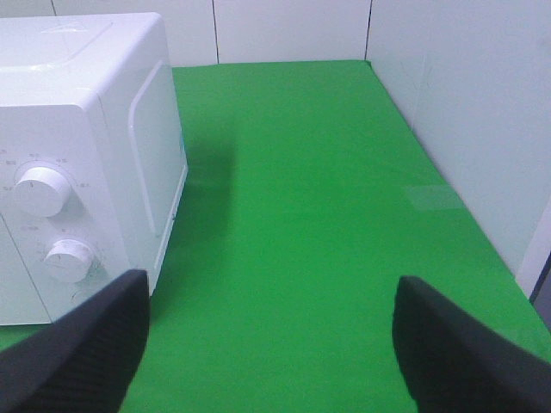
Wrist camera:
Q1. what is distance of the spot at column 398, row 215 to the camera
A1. ~0.587 m

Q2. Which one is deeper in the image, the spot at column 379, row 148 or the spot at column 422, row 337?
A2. the spot at column 379, row 148

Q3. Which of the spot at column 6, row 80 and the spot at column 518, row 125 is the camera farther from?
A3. the spot at column 518, row 125

